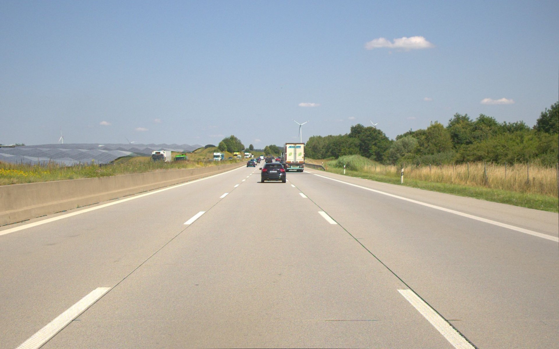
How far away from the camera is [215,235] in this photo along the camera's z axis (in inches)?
789

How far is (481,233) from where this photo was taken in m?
21.1

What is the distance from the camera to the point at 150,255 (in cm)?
1596

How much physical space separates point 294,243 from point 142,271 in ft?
17.2

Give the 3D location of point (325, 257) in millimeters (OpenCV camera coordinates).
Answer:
(758, 1357, 15655)

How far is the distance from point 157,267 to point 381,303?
4504 millimetres

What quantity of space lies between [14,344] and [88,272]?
5.26m

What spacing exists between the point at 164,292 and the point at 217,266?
2.89 m

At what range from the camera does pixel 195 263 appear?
48.7 ft

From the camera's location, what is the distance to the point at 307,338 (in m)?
8.61

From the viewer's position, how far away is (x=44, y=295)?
11.2 meters

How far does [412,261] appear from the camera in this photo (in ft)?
49.7

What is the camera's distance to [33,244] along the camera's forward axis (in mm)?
17960

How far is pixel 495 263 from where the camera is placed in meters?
15.0

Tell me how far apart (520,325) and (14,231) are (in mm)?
13996

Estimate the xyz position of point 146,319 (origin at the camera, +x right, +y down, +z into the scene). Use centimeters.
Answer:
(-127, 142, 960)

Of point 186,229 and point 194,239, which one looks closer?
point 194,239

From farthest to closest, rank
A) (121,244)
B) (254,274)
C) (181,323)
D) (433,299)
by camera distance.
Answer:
(121,244) > (254,274) > (433,299) > (181,323)

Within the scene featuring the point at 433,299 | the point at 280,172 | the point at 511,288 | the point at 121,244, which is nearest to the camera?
the point at 433,299

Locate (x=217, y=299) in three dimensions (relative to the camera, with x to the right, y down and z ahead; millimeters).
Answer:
(-657, 1410, 10955)

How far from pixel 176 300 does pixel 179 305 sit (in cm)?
32

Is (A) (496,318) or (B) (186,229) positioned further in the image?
(B) (186,229)

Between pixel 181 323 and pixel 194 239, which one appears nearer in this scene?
pixel 181 323
